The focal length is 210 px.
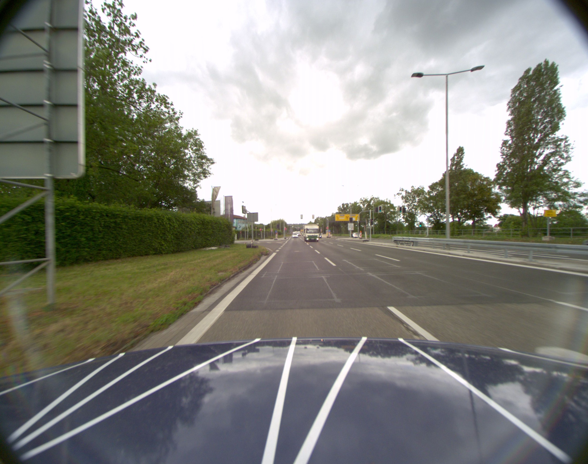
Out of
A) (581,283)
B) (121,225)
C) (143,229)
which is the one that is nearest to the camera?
(581,283)

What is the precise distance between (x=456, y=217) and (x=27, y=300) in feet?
191

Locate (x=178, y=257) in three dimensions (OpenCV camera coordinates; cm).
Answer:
(-742, 147, 1312)

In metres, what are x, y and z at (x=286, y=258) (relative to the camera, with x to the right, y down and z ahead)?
(-0.57, 1.60, 13.57)

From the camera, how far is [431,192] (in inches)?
1785

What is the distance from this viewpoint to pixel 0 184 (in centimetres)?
370

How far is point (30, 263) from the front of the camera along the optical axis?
7.28 m

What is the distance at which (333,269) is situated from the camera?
9.28 m

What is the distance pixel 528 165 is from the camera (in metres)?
23.2

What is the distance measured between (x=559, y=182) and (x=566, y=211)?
4037 mm

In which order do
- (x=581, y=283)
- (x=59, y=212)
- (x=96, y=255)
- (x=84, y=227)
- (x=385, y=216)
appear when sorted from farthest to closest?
1. (x=385, y=216)
2. (x=96, y=255)
3. (x=84, y=227)
4. (x=59, y=212)
5. (x=581, y=283)

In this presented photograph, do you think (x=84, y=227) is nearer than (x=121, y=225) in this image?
Yes

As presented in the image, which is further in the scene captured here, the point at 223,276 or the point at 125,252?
the point at 125,252

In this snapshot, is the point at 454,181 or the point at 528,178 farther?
the point at 454,181

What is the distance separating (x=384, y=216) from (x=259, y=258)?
244 feet

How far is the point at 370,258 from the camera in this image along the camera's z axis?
40.8ft

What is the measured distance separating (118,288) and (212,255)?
8043mm

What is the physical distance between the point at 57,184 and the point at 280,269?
24.3 ft

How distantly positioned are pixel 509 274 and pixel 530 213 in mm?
34715

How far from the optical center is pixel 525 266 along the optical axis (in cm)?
812

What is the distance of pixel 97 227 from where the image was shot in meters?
9.20

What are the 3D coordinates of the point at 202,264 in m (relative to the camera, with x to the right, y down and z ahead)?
(-4.52, 1.46, 10.06)

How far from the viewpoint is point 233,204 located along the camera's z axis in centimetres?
2974
